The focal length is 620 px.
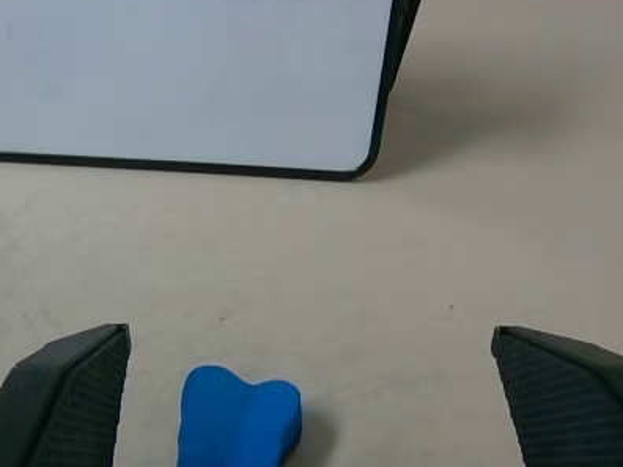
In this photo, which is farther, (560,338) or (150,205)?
(150,205)

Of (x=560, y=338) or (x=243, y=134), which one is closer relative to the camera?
(x=560, y=338)

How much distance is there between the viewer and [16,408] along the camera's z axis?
65 millimetres

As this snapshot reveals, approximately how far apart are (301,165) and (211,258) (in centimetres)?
5.9

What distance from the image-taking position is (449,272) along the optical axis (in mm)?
233

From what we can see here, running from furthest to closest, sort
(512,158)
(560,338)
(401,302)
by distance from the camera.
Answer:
(512,158) > (401,302) > (560,338)

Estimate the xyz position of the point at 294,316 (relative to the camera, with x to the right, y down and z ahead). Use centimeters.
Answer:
(-0.6, 2.8, 21.0)

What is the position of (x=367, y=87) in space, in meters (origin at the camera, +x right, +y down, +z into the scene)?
(0.021, -0.056, 0.247)

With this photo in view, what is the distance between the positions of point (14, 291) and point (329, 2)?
0.153m

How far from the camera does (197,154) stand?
0.257 m

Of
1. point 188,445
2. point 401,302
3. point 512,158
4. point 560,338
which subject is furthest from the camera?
point 512,158

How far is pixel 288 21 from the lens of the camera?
234 mm

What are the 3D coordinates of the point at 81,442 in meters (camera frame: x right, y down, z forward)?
(-0.029, 0.026, 0.073)

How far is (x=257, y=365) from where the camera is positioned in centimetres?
19.3

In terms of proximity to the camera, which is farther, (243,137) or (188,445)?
(243,137)

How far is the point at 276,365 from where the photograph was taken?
194mm

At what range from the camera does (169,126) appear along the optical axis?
0.250 metres

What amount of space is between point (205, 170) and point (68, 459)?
20.3cm

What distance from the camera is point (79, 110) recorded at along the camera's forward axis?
24.5 cm

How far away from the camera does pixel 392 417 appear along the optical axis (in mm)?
181

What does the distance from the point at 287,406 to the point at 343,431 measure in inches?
0.97

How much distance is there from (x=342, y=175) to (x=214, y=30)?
78 mm
